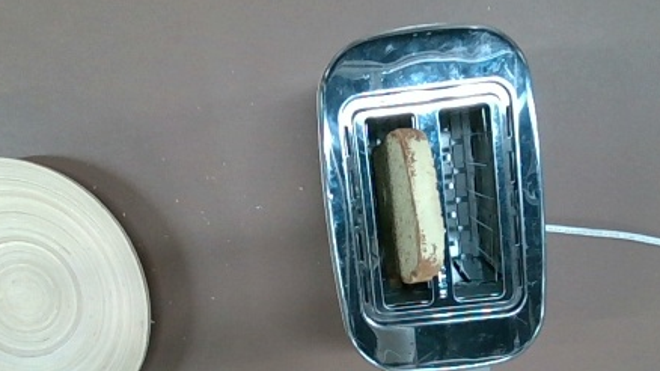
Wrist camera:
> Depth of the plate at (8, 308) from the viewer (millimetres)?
Roughly 632 mm
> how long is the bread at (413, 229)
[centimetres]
Roughly 10.6 cm
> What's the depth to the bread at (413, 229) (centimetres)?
Roughly 39.5 cm
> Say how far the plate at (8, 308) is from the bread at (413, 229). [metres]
Roughly 0.483 m
